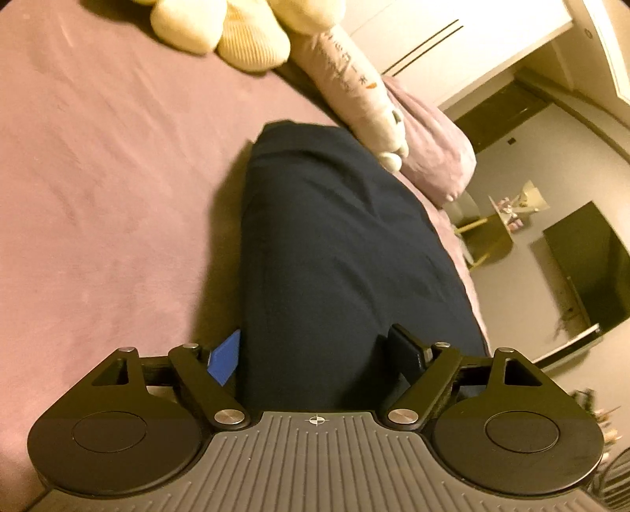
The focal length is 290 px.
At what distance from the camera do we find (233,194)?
278 millimetres

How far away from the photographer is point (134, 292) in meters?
0.163

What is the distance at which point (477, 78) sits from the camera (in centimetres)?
170.1

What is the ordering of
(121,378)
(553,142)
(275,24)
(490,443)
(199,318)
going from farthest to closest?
1. (553,142)
2. (275,24)
3. (199,318)
4. (121,378)
5. (490,443)

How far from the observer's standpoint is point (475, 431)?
0.050 metres

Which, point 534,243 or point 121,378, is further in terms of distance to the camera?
point 534,243

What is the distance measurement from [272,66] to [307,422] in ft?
1.970

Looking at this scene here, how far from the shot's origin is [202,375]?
7.8 centimetres

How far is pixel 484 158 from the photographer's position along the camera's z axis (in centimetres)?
281.1

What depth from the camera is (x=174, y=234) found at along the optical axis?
0.207 meters

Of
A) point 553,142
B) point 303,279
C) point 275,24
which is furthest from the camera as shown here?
point 553,142

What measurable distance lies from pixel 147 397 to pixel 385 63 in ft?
7.504

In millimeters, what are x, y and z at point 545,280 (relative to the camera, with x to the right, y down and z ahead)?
(1746, 147, 1733)

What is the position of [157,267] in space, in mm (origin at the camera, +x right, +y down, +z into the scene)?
(-110, 4, 184)

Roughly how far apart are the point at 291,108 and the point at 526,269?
2256 mm

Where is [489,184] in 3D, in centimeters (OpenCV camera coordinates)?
(180.5, -80.4, 260.9)

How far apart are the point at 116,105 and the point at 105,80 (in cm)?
5.1

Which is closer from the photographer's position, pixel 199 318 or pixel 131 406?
pixel 131 406

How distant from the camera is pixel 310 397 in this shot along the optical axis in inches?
4.52

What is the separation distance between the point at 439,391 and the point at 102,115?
31.5 cm

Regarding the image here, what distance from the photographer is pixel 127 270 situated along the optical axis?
0.543 feet

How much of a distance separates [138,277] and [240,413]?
14.9cm

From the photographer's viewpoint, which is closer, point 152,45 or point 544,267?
point 152,45
